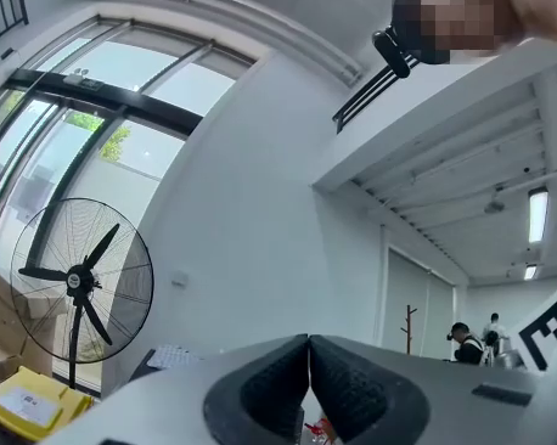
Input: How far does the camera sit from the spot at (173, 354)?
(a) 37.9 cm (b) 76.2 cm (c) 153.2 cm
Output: (b)
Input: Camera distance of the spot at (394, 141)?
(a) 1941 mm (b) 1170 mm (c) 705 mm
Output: (b)
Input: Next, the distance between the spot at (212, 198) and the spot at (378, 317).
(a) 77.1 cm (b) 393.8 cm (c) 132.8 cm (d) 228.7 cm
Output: (d)
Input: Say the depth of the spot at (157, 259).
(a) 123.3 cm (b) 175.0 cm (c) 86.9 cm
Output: (a)
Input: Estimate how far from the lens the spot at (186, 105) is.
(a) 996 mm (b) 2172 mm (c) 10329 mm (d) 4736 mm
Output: (b)
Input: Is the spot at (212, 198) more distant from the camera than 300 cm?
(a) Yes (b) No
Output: (b)
